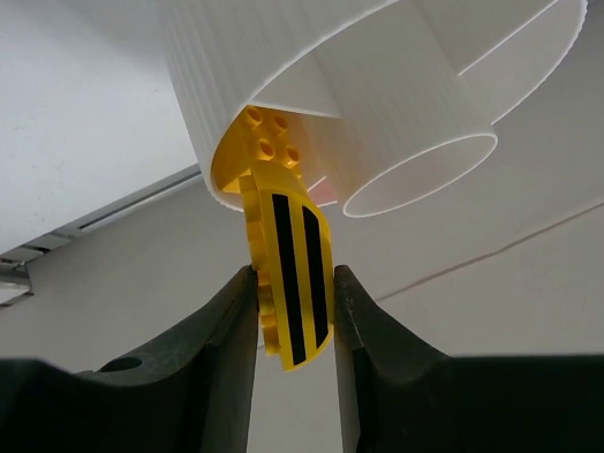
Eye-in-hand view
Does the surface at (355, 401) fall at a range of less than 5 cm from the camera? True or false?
false
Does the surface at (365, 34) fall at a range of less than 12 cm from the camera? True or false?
false
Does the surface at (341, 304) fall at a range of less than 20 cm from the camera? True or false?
true
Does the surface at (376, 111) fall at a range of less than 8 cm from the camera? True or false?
false
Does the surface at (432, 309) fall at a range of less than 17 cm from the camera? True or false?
false
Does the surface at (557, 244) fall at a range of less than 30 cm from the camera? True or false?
false
